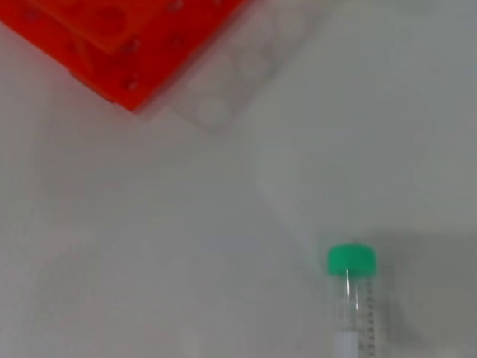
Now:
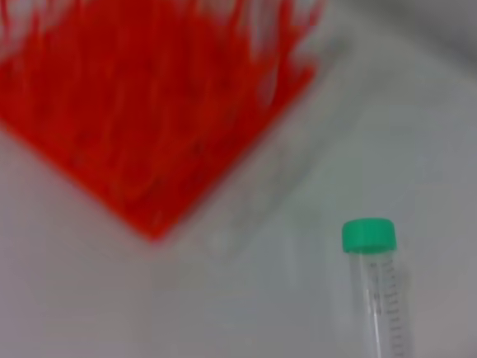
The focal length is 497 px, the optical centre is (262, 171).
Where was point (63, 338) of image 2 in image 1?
[27, 224]
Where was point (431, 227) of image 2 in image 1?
[437, 107]
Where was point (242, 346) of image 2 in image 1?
[232, 231]
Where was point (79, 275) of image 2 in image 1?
[40, 154]
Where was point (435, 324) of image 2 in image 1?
[437, 209]
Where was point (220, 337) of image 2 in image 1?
[207, 223]
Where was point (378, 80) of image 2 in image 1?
out of view
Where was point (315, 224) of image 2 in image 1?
[311, 103]
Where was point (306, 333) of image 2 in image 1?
[300, 219]
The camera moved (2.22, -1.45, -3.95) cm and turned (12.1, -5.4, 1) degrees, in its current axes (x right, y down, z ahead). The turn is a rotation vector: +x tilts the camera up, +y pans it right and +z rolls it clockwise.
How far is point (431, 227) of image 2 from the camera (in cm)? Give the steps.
Same point in image 1: (437, 107)
Lens distortion: small
Without the rotation = (437, 107) rotated by (-12.1, 5.4, -1) degrees = (490, 208)
Shift in x = 490 − 431 = 59 px
Pixels from centre = 490 − 262 = 228 px
Depth = (focal length × move right − pixels from centre × move ahead) / shift = (497 × 2.22 − 228 × (-3.95)) / 59 = (1103.34 − (-900.6)) / 59 = 2003.94 / 59 = 34.0 cm
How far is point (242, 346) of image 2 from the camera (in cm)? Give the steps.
Same point in image 1: (232, 231)
Lens distortion: small
Without the rotation = (232, 231) rotated by (-12.1, 5.4, -1) degrees = (281, 342)
Shift in x = 281 − 242 = 39 px
Pixels from centre = 281 − 262 = 19 px
Depth = (focal length × move right − pixels from centre × move ahead) / shift = (497 × 2.22 − 19 × (-3.95)) / 39 = (1103.34 − (-75.05)) / 39 = 1178.39 / 39 = 30.2 cm
